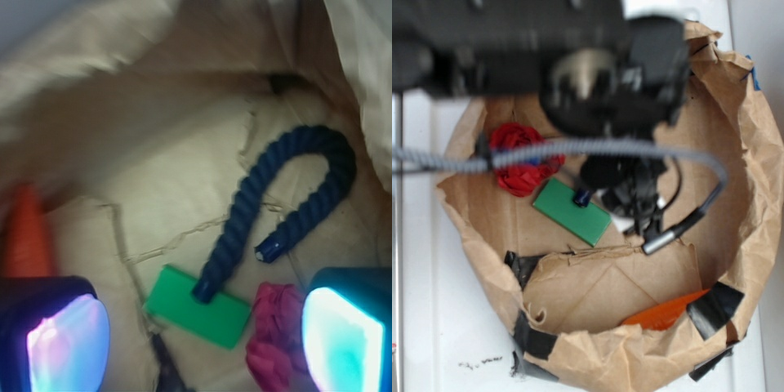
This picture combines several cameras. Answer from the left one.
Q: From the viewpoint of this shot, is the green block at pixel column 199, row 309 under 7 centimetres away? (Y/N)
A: N
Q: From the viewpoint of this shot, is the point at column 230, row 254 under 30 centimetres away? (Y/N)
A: Y
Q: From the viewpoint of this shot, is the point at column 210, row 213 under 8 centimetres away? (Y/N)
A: N
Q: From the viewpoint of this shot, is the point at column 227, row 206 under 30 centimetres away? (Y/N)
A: Y
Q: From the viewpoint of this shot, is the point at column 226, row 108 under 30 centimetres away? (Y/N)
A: Y
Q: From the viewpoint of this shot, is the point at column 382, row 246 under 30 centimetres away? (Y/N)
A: Y
